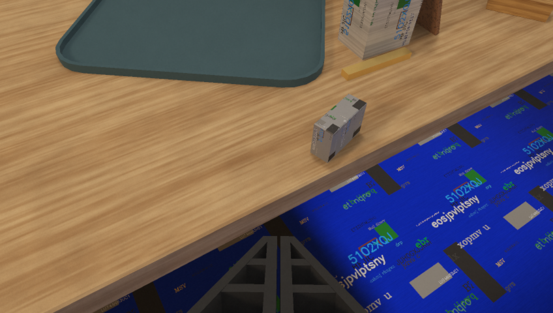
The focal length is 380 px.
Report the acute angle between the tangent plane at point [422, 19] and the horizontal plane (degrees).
About 71 degrees
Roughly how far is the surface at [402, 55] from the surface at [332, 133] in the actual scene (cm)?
About 18.5 centimetres
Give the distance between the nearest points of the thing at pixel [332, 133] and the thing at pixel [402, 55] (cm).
About 6.6 centimetres
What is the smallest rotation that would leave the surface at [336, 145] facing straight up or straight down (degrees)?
About 90 degrees
